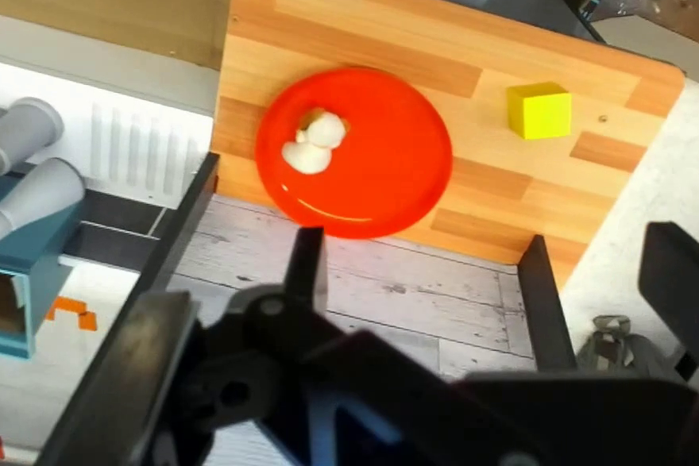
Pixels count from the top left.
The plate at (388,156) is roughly 19 cm across.
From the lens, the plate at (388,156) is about 56 cm away.
